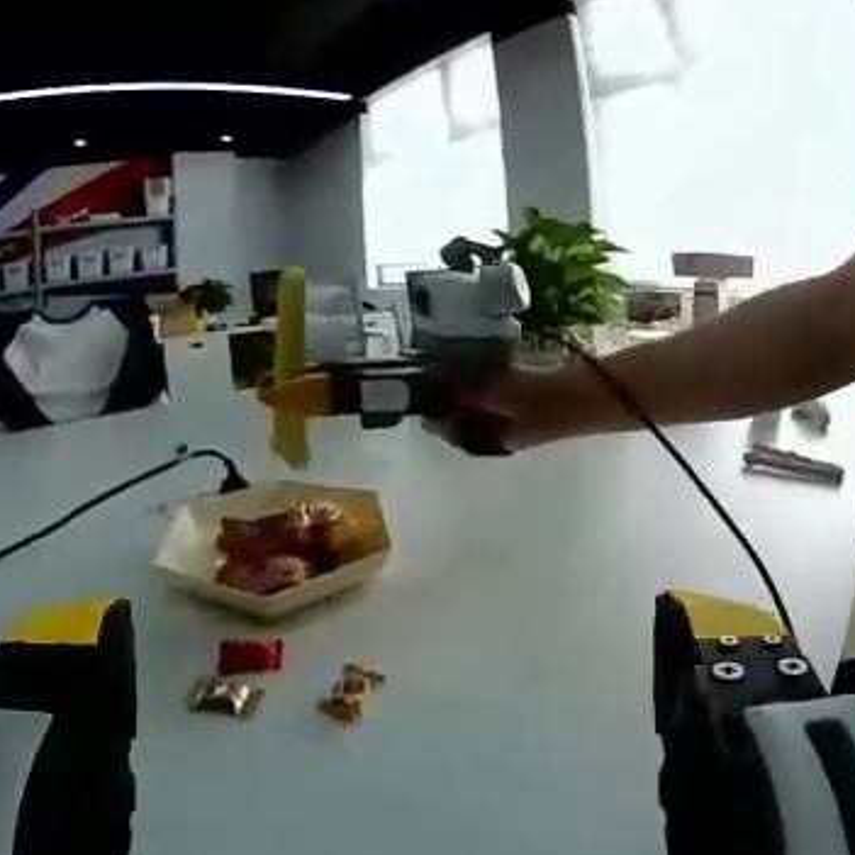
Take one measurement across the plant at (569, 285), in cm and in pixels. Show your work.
Physical size ≈ 28.1 cm
Edges: (501, 231), (612, 319)
Size in pixels = sqrt((612 - 501)^2 + (319 - 231)^2) = 142 px
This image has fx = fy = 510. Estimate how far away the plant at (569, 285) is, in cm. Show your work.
Depth = focal length * physical size / size in pixels = 510 * 28.1 / 142 = 100.9 cm
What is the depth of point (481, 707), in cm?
24.6
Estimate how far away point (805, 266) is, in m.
1.66
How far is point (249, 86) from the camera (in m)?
3.24
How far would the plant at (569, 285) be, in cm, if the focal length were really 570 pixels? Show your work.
Depth = focal length * physical size / size in pixels = 570 * 28.1 / 142 = 112.8 cm
